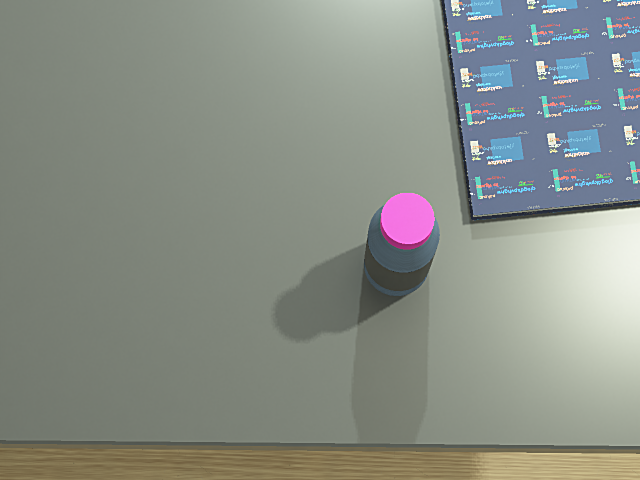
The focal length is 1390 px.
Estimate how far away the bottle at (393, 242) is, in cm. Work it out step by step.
Physical size ≈ 4.1 cm
Edges: (367, 237), (435, 251)
Size in the image = √((435 - 367)² + (251 - 237)²) = 69 px
Depth = focal length × physical size / size in the image = 1390 × 4.1 / 69 = 82.6 cm
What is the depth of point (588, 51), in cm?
91.5
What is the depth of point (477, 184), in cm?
89.2
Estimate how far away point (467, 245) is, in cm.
89.6
